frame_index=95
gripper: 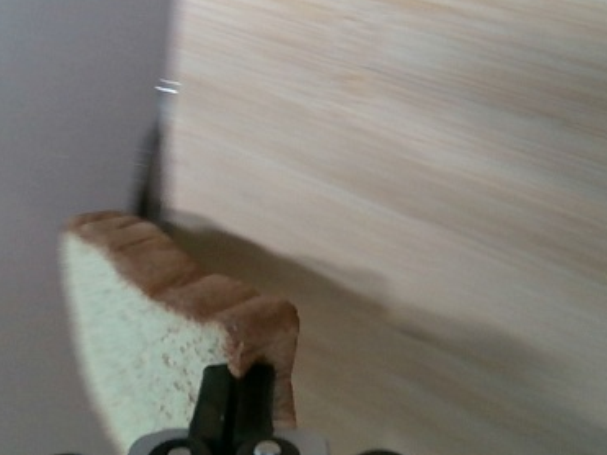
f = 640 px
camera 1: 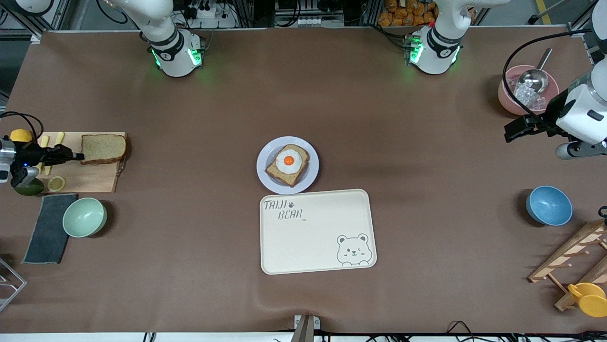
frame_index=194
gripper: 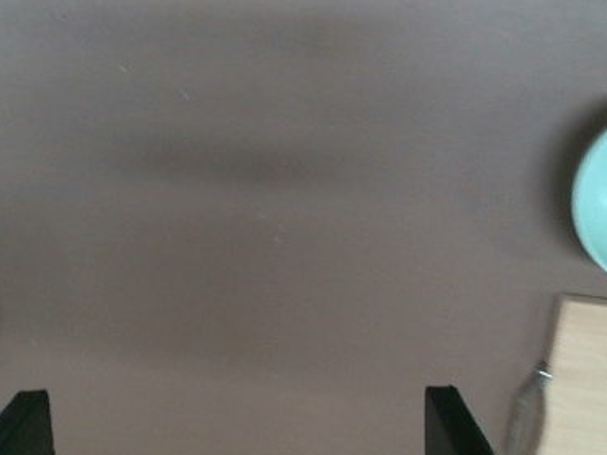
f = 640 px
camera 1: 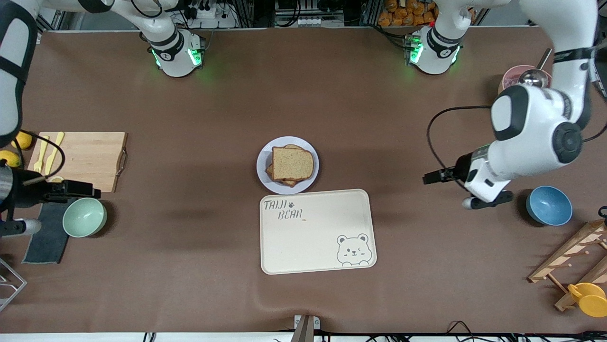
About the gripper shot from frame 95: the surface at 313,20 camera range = 18.1 centimeters.
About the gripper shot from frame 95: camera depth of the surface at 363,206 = 19.0 centimeters.
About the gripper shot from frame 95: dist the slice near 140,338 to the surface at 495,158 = 11.6 centimeters.
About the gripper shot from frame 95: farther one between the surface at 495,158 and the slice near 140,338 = The slice near 140,338.
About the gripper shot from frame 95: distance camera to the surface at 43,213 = 31.2 centimeters.
